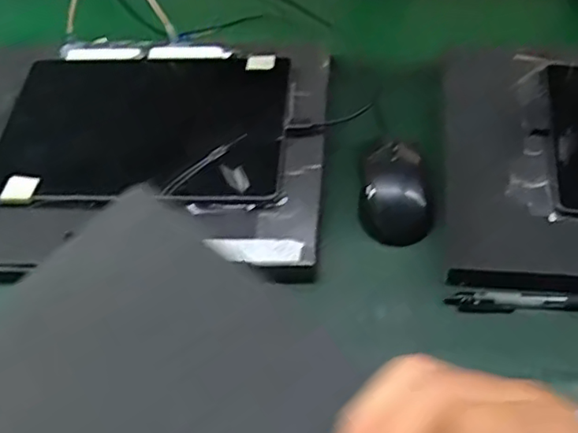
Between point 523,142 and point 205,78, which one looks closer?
point 523,142

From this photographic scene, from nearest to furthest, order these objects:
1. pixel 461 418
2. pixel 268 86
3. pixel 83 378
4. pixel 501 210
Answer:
pixel 461 418 < pixel 83 378 < pixel 501 210 < pixel 268 86

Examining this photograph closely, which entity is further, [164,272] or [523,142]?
[523,142]

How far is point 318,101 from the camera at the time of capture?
0.552 meters

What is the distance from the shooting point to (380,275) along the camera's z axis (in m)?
0.499

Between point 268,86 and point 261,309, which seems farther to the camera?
point 268,86

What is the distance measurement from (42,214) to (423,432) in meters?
0.392

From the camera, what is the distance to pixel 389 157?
0.509m

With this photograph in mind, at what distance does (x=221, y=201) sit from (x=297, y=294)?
0.108 meters

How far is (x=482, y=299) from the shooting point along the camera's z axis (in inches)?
17.58

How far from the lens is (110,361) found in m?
0.323

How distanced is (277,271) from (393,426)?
0.258 m

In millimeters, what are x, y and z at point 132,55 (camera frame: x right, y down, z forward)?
(-151, -156, 596)

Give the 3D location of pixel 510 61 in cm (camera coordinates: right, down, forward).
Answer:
(20.9, -14.7, 55.3)

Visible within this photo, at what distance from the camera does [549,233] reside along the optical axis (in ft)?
1.487

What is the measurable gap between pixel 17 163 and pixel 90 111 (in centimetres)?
7.8

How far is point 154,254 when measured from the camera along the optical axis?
34.0 cm

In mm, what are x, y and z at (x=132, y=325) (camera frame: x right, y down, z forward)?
(-85, 60, 330)

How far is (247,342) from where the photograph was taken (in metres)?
0.327

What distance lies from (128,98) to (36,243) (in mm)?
160

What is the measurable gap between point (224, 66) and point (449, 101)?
0.704 feet

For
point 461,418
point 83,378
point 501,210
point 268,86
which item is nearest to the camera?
point 461,418

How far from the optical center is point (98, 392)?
31.6cm
